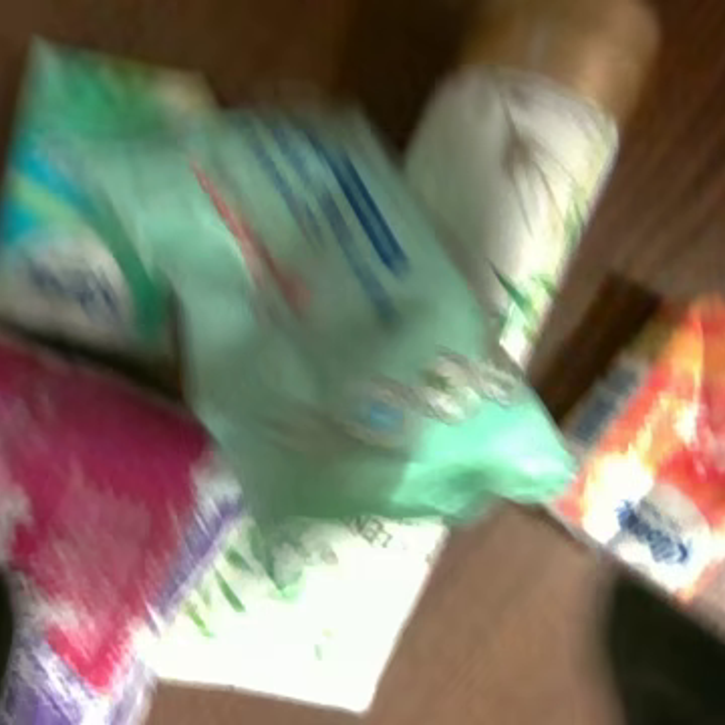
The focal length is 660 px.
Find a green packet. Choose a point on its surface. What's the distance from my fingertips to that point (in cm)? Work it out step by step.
Where the fingertips would meet: at (298, 600), depth ≈ 9.5 cm
Green packet: at (371, 411), depth ≈ 13.2 cm
Ahead = object depth − fingertip depth = 13.2 − 9.5 = 3.7 cm
Right of the fingertips ≈ 1.5 cm
Down from the fingertips ≈ -2.4 cm
Distance = √(ahead² + right² + down²) = √(3.7² + 1.5² + (-2.4)²) = 4.7 cm
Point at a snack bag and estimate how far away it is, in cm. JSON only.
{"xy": [705, 419], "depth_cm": 17.8}
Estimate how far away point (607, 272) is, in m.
0.203
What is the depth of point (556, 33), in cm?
15.5
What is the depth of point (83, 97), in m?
0.170
